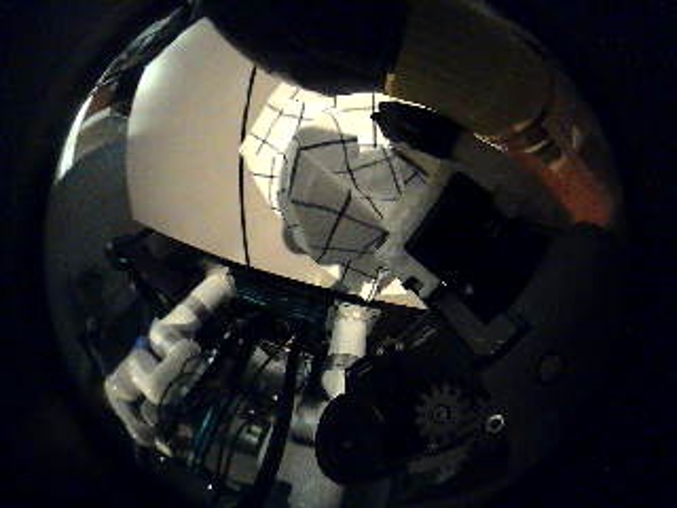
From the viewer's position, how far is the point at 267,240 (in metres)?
0.31

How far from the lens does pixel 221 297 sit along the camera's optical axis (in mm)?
435

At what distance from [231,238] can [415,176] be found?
1.246 feet

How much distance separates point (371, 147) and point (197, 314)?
58.1 cm

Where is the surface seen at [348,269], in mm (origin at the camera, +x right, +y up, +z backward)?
(20, -32, -272)

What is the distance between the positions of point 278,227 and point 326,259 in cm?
13.5

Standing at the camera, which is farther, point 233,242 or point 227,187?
point 233,242

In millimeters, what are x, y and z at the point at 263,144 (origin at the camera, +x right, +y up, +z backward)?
(-117, 170, -213)

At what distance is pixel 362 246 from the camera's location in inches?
8.32

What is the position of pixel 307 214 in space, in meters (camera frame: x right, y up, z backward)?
(-0.028, 0.036, -0.155)

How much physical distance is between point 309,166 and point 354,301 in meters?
0.36

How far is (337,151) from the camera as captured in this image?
149 mm

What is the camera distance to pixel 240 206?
0.28 metres

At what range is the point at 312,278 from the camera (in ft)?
1.12

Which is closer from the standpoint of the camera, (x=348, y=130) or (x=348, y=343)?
(x=348, y=130)

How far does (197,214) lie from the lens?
31.5 cm

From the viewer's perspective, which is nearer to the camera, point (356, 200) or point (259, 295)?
point (356, 200)

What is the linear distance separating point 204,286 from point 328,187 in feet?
1.71

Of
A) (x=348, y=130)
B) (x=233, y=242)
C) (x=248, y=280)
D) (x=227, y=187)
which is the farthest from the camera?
(x=248, y=280)

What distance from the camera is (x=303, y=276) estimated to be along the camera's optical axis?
34.3 cm

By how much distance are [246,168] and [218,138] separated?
0.316ft

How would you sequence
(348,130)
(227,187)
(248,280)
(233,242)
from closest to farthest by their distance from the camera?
1. (348,130)
2. (227,187)
3. (233,242)
4. (248,280)

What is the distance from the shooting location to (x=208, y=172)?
0.847 ft
